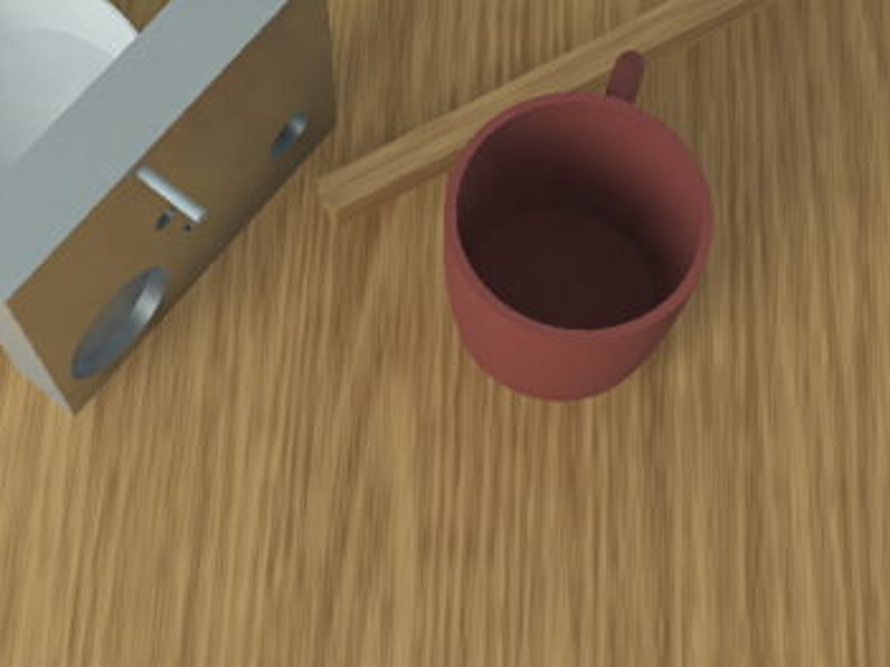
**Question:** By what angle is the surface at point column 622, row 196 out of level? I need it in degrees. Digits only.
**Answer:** 85

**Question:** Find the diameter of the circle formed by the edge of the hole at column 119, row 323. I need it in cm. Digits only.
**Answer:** 4.7

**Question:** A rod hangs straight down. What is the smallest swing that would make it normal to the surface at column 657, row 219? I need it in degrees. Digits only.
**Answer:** 86

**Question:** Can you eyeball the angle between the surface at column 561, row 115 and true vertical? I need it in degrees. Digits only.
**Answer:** 1

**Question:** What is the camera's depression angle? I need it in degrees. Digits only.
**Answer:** 72

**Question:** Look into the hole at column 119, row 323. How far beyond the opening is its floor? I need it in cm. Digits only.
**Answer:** 0.7

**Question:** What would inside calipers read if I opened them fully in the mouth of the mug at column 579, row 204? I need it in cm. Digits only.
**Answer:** 7.8

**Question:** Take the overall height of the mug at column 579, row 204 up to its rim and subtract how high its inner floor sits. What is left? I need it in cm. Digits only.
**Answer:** 8.1

